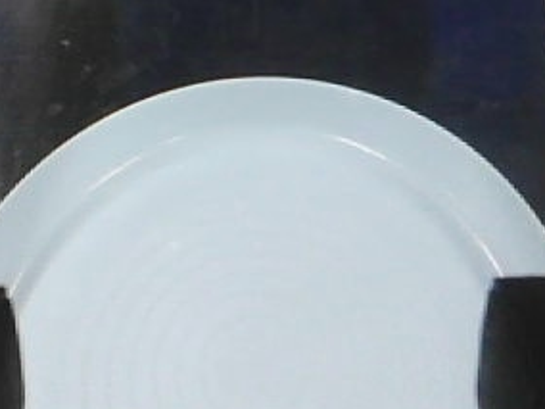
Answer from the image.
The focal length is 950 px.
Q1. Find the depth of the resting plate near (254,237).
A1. 30.6 centimetres

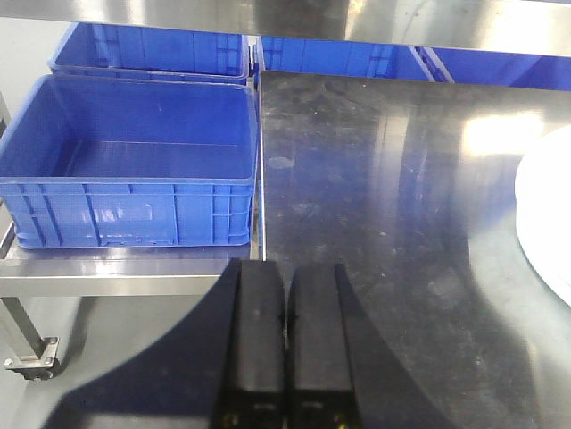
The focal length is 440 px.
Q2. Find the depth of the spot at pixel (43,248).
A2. 77.1 centimetres

